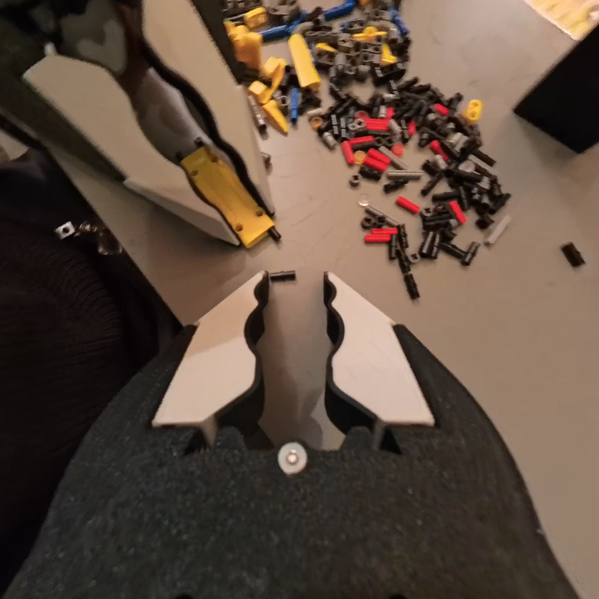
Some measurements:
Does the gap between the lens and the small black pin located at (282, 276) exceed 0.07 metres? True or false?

True

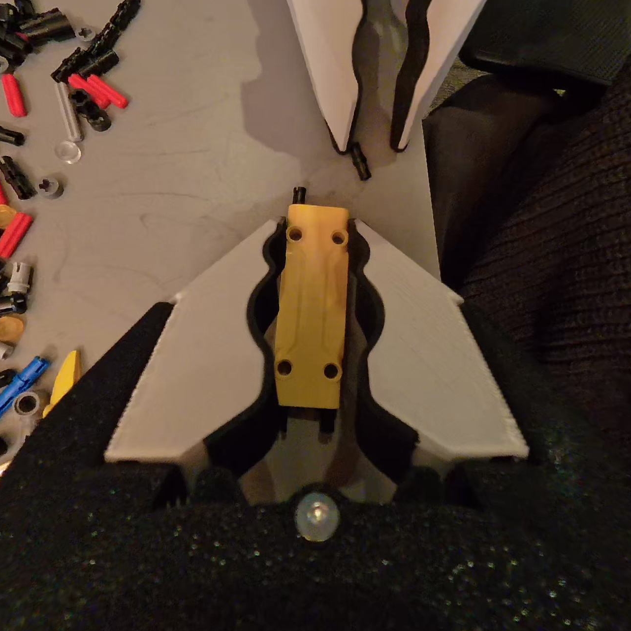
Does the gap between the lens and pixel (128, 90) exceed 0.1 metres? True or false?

True

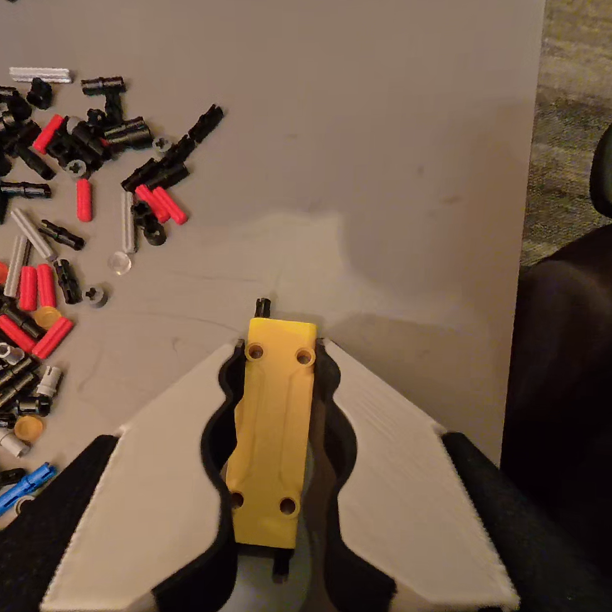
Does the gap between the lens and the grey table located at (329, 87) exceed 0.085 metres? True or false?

True

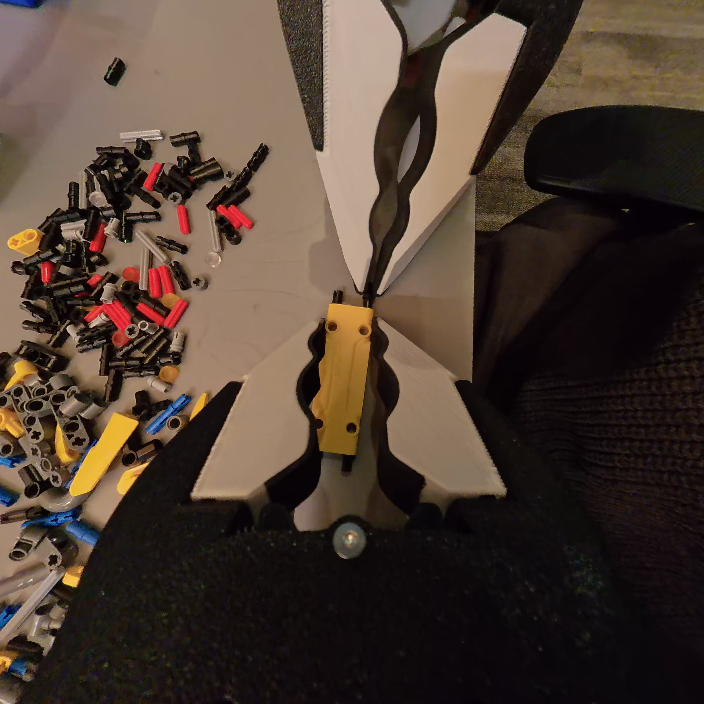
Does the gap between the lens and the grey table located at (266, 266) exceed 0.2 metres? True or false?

False

